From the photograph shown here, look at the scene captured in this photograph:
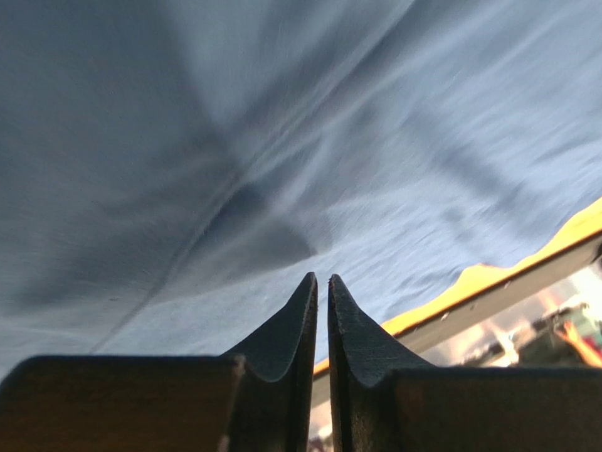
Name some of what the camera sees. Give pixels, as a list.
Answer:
- yellow bin (577, 226)

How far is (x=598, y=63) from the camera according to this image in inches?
5.32

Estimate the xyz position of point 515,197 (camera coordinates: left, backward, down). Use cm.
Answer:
(-10.9, -20.1, -1.5)

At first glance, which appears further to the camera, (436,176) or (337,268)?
(337,268)

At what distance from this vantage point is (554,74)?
130 millimetres

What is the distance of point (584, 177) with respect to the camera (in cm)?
22.2

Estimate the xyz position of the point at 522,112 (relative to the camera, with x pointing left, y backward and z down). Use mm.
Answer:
(-80, -141, -41)

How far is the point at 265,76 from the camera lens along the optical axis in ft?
0.280

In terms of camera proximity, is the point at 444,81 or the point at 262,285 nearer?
the point at 444,81

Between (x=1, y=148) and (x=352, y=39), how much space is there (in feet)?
0.231

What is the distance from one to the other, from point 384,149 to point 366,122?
17 millimetres

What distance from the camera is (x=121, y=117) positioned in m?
0.080

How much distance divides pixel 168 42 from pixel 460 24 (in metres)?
0.068

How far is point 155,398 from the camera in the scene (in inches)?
1.24

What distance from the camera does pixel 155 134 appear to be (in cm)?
8.6

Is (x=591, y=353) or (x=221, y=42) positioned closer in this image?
(x=221, y=42)

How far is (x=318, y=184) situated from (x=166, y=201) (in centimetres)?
4.5

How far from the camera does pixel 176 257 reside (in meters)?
0.124
